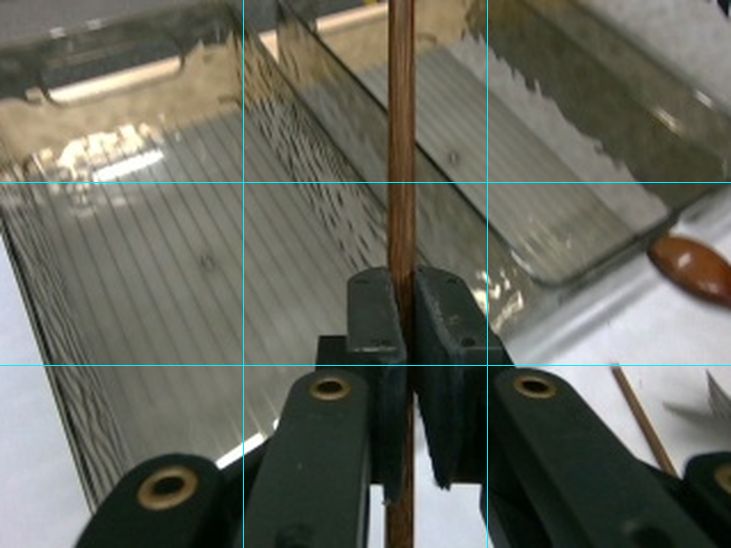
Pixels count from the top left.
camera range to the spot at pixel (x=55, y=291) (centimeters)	24
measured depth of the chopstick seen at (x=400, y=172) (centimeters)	9
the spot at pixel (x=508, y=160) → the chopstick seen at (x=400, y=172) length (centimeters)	29
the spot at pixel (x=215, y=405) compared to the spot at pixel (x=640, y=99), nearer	spot at pixel (x=215, y=405)
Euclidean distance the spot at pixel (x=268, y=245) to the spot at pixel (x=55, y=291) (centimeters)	11
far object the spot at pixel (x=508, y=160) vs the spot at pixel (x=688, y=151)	spot at pixel (x=508, y=160)
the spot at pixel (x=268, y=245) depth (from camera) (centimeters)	30
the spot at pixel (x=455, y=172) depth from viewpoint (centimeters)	35
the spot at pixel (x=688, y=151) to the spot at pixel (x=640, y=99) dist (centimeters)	4
